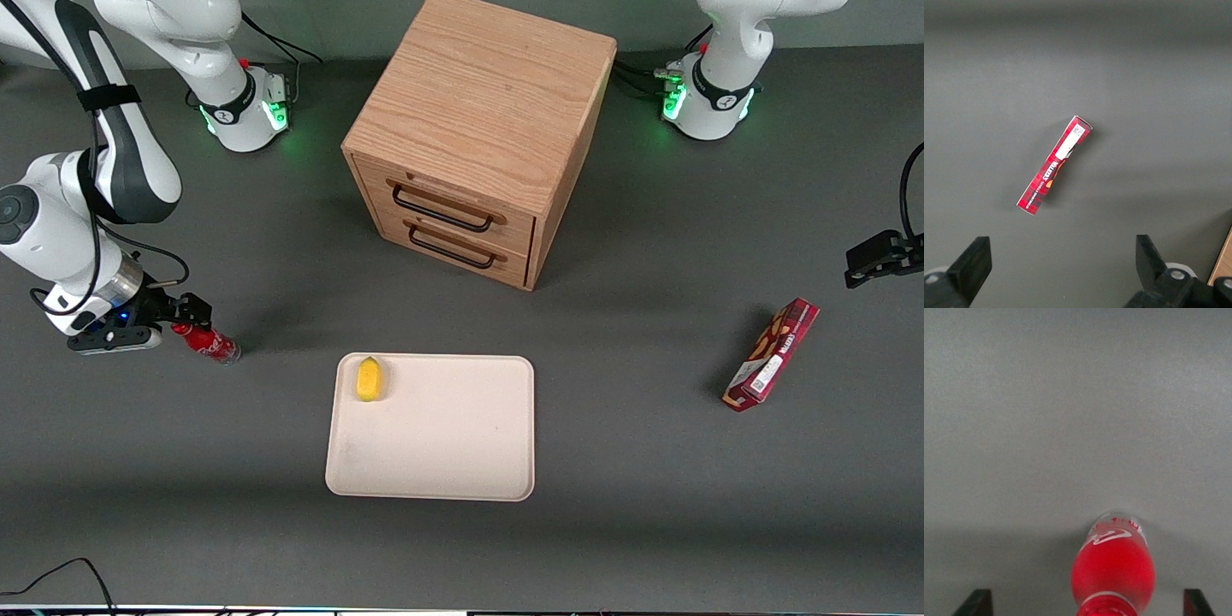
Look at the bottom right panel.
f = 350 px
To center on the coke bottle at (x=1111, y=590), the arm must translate right.
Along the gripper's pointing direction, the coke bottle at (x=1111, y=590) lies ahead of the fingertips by 1.0 centimeters.
